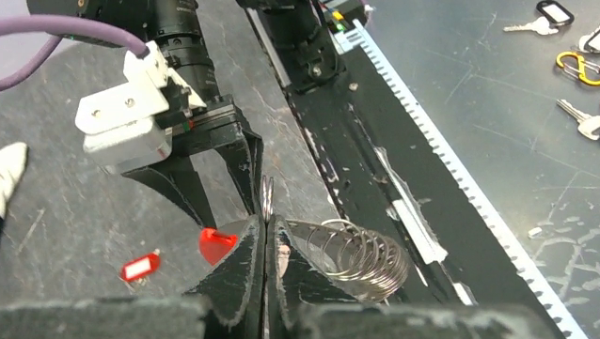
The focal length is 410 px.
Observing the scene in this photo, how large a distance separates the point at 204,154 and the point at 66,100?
12.50 inches

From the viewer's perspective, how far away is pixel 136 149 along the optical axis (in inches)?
8.25

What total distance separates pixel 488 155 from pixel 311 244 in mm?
196

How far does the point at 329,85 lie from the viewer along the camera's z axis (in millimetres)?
511

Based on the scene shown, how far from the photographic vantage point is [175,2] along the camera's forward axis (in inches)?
11.34

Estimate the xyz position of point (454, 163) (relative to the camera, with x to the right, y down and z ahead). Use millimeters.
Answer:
(154, -5, 418)

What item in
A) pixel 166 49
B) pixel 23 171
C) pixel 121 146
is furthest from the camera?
pixel 23 171

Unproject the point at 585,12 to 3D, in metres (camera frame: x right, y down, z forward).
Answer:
(0.312, -0.172, 0.467)

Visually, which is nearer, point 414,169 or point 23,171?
point 414,169

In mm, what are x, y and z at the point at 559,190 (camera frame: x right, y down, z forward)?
(231, 19, 379)

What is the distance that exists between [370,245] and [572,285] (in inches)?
6.46

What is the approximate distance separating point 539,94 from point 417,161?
14.3cm

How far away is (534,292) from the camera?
13.55 inches

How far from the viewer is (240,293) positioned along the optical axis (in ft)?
0.262

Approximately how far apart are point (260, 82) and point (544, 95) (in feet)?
1.075

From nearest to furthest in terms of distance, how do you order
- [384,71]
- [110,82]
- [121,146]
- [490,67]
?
1. [121,146]
2. [490,67]
3. [384,71]
4. [110,82]

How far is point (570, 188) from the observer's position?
377mm

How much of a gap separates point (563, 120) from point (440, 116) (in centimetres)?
11.2

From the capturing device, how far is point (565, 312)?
0.332 m

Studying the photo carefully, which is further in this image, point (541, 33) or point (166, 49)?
point (541, 33)

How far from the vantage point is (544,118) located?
1.369ft

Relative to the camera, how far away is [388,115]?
0.466 m

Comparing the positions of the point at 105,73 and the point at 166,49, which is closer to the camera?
the point at 166,49
